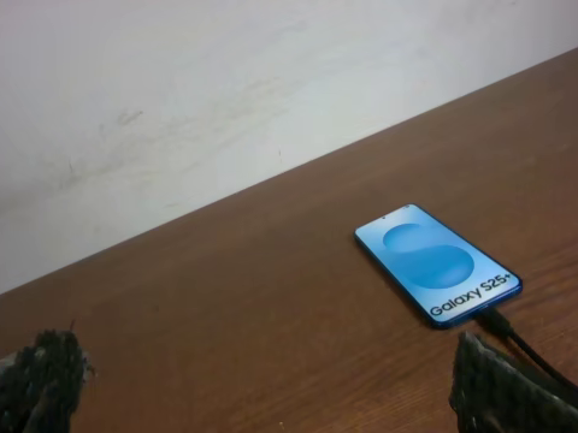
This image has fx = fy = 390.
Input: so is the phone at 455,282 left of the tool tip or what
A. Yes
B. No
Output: B
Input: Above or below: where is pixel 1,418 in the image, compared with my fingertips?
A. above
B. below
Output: B
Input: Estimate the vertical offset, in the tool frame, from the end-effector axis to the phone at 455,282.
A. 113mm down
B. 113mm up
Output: A
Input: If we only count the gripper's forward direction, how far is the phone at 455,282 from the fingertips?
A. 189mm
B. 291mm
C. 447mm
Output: A
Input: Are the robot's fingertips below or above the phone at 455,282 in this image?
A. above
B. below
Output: B
